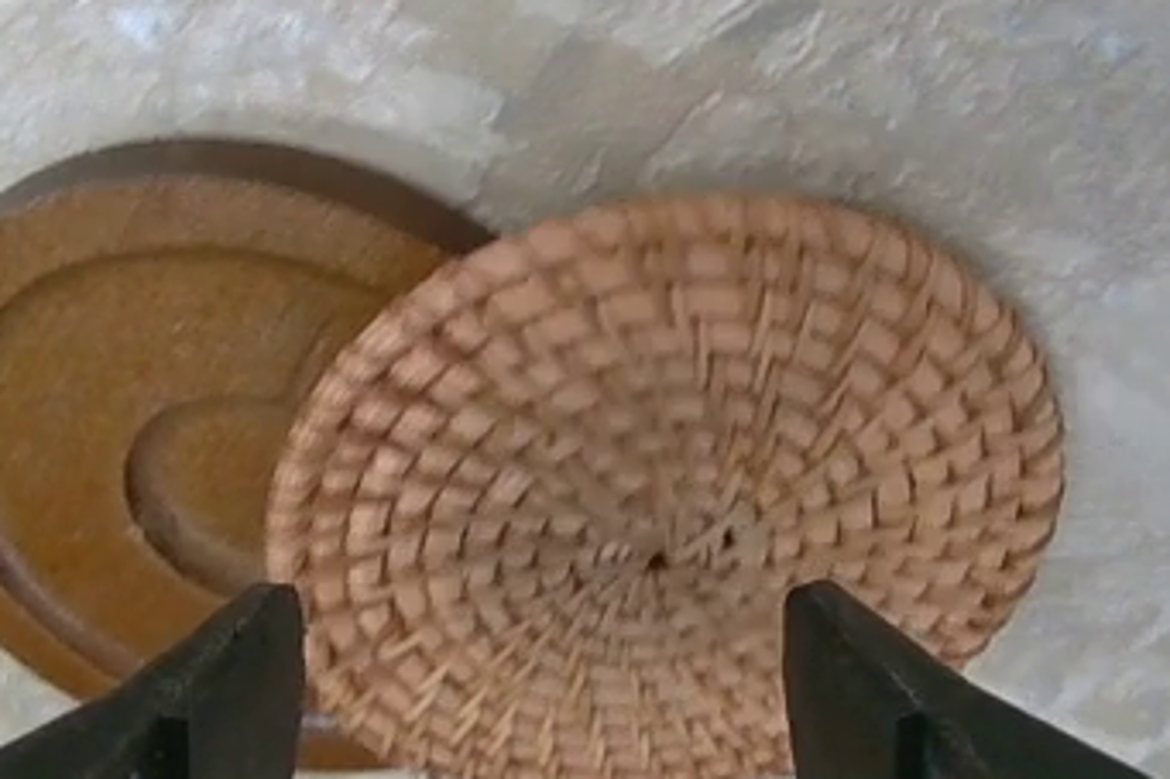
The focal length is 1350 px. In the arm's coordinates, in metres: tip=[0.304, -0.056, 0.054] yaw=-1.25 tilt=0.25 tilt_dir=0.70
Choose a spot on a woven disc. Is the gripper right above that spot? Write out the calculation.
Woven disc: at (653, 413)
Where the gripper would land: (560, 472)
Error right in the image ≈ 0.011 m
Error up in the image ≈ 0.008 m
Image right, in the arm's axes = (cos(yaw), sin(yaw)) = (cos(-1.25), sin(-1.25)) = (0.315, -0.949)
Image up, in the arm's axes = (-sin(yaw), cos(yaw)) = (0.949, 0.315)
Move = error right * image right + error up * image up = 0.011 * (0.315, -0.949) + 0.008 * (0.949, 0.315) = (0.011, -0.008) m
New position = tip + move = (0.304, -0.056) + (0.011, -0.008) = (0.315, -0.064) m
Length of the move = sqrt(0.011^2 + (-0.008)^2) = 0.014 m
Lined up (within 0.02 m)? 0.014 < 0.02, so yes
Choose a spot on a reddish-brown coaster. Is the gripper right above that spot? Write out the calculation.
Reddish-brown coaster: at (97, 368)
Where the gripper would land: (560, 472)
Error right in the image ≈ -0.063 m
Error up in the image ≈ 0.004 m
Image right, in the arm's axes = (cos(yaw), sin(yaw)) = (cos(-1.25), sin(-1.25)) = (0.315, -0.949)
Image up, in the arm's axes = (-sin(yaw), cos(yaw)) = (0.949, 0.315)
Move = error right * image right + error up * image up = -0.063 * (0.315, -0.949) + 0.004 * (0.949, 0.315) = (-0.016, 0.061) m
New position = tip + move = (0.304, -0.056) + (-0.016, 0.061) = (0.288, 0.005) m
Length of the move = sqrt((-0.016)^2 + 0.061^2) = 0.063 m
Lined up (within 0.02 m)? 0.063 >= 0.02, so no
